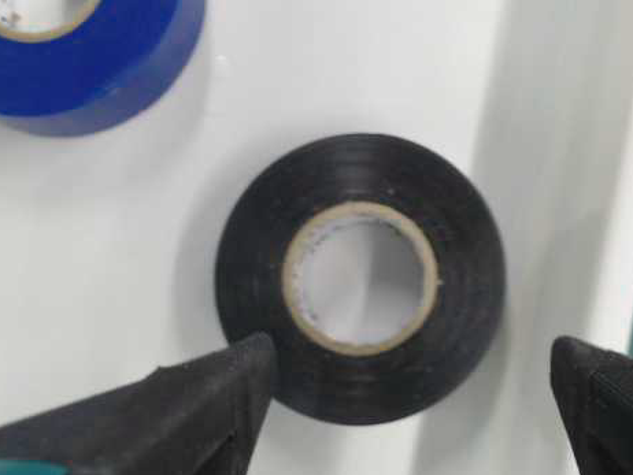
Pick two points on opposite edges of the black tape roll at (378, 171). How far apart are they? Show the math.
Actual size ≈ 6.8 cm
Edges: (272, 166), (453, 388)
Size in pixels = √((453 − 272)² + (388 − 166)²) = 286 px
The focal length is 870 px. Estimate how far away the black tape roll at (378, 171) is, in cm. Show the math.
Depth = focal length × actual size ÷ size in pixels = 870 × 6.8 ÷ 286 = 20.7 cm
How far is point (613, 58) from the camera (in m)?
0.202
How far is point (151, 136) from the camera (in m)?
0.228
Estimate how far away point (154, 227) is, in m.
0.228
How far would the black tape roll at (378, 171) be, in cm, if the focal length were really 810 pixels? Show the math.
Depth = focal length × actual size ÷ size in pixels = 810 × 6.8 ÷ 286 = 19.3 cm
